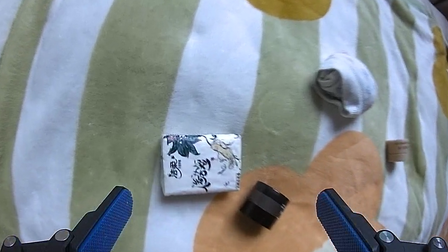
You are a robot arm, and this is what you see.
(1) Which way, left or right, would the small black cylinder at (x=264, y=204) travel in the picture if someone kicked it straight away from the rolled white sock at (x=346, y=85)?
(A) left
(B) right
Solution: (A)
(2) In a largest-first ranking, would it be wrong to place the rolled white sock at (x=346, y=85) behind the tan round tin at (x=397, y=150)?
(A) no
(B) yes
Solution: (B)
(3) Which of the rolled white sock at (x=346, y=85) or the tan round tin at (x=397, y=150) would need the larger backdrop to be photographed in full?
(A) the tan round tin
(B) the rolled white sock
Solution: (B)
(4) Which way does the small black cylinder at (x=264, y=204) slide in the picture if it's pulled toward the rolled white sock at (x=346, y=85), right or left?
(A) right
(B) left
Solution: (A)
